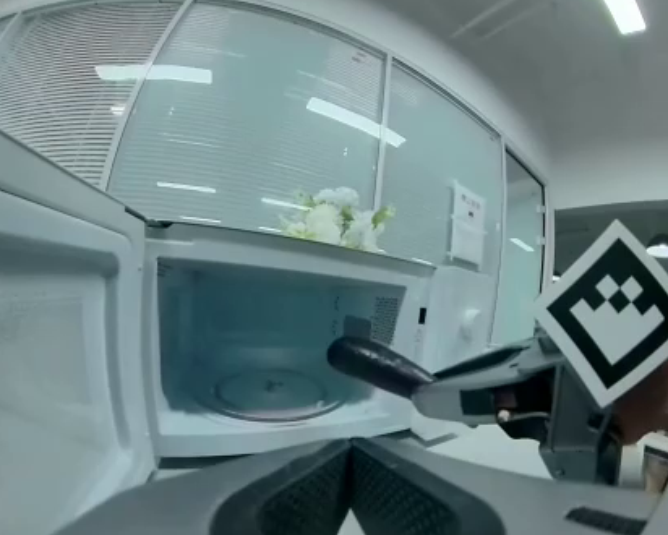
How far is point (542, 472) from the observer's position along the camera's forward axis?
0.602 ft

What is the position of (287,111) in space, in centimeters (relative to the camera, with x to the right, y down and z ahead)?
(-19.5, -66.8, 98.9)

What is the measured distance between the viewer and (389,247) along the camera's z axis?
113.8 cm

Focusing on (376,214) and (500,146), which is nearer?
(376,214)

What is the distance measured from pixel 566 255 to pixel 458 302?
3.388 metres

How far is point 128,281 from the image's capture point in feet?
0.534

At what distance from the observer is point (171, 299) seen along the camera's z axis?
33.0cm

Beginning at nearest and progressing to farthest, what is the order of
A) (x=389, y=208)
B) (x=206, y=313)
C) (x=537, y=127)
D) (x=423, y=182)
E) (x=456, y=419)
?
(x=456, y=419) < (x=389, y=208) < (x=206, y=313) < (x=423, y=182) < (x=537, y=127)

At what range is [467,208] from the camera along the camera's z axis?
1.387 meters

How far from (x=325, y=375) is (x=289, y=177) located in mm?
797

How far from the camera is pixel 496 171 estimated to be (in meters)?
1.573

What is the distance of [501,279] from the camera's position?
5.172 ft

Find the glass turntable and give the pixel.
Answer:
[260, 389]

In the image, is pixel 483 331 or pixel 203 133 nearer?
pixel 483 331

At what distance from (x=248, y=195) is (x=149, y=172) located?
0.373 m

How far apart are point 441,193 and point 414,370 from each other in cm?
132.8

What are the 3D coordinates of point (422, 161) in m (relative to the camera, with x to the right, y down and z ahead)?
(0.460, -0.582, 1.260)

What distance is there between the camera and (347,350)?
22.5 cm
